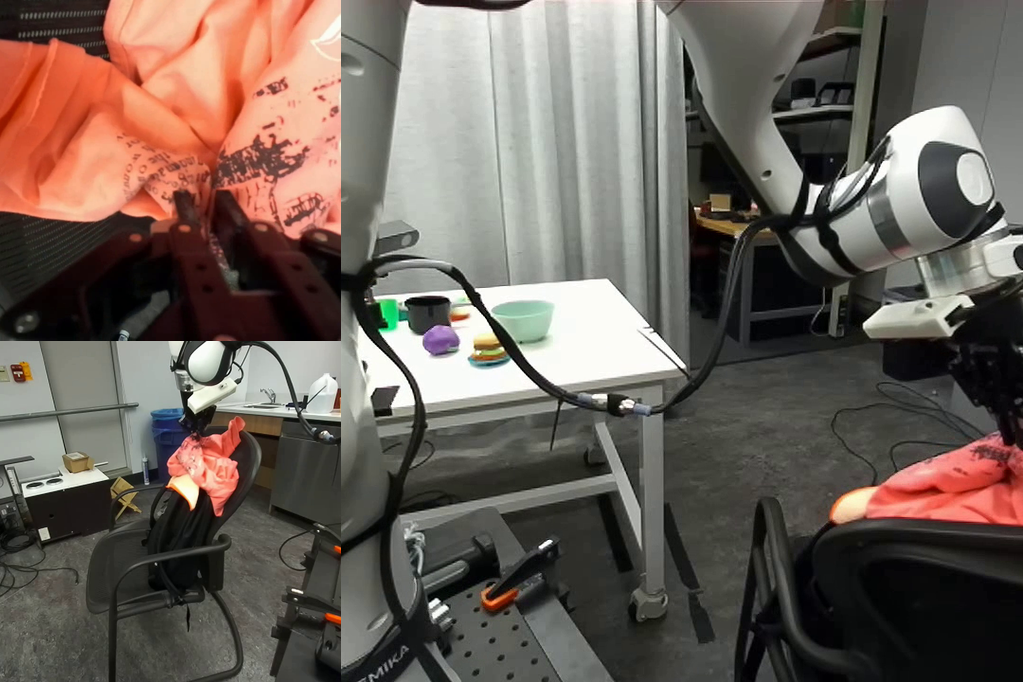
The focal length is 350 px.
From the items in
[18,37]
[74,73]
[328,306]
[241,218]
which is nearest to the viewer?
[328,306]

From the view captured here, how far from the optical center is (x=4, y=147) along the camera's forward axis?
0.572 feet

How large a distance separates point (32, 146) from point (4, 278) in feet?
0.55

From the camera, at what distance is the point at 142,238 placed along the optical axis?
11.9 centimetres

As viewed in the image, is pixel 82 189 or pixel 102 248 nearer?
pixel 102 248

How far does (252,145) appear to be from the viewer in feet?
0.57

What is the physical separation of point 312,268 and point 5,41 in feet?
0.51

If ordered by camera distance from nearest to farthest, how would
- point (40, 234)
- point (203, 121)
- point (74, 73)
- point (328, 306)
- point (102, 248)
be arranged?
point (328, 306)
point (102, 248)
point (74, 73)
point (203, 121)
point (40, 234)

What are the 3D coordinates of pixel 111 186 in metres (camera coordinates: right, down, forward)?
(-0.031, 0.008, 0.180)

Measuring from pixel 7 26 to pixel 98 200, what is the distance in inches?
3.85

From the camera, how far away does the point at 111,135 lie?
18.9 centimetres

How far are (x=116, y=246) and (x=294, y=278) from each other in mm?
53

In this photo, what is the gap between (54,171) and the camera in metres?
0.20

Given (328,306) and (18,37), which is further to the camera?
(18,37)

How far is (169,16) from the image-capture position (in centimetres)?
19.0

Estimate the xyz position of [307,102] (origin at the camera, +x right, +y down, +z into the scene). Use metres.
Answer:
(0.063, -0.031, 0.168)

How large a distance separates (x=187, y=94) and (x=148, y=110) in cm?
2.5

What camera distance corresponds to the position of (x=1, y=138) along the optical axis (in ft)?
0.57

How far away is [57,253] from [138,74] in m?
0.20

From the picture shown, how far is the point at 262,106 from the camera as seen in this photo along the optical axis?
0.564ft

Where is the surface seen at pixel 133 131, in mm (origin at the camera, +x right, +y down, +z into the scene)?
(-23, -24, 211)

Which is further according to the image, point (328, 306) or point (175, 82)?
point (175, 82)

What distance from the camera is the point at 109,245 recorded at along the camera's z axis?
11.4cm
